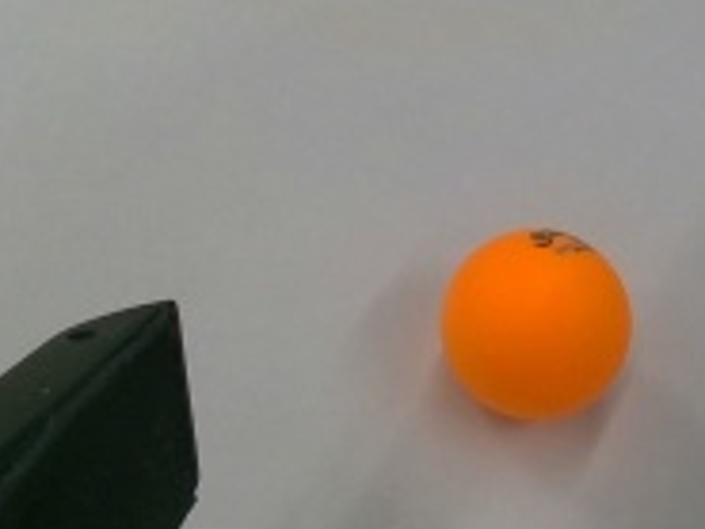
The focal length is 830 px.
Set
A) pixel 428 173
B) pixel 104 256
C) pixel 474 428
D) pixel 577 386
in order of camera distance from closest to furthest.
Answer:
pixel 577 386, pixel 474 428, pixel 104 256, pixel 428 173

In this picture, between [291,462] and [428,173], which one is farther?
[428,173]

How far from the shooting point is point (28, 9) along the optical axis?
0.804 ft

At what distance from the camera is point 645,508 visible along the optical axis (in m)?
0.169

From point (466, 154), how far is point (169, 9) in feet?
0.310

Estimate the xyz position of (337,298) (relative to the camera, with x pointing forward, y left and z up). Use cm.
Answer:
(19.6, 0.3, -0.8)

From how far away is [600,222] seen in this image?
0.214 metres

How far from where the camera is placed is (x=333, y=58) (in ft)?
0.795

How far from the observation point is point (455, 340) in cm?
16.6

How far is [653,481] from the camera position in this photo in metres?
0.172

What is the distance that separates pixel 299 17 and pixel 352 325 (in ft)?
0.346

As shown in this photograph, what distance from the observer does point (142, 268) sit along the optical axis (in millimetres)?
199

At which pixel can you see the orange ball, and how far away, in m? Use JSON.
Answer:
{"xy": [535, 329], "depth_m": 0.156}

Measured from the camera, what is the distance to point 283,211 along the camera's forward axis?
21.0cm

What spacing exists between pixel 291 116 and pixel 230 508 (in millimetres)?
107

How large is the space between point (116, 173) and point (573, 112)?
0.124 m

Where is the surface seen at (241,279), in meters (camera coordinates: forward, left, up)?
(0.198, 0.025, -0.004)

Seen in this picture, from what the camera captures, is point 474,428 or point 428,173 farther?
point 428,173
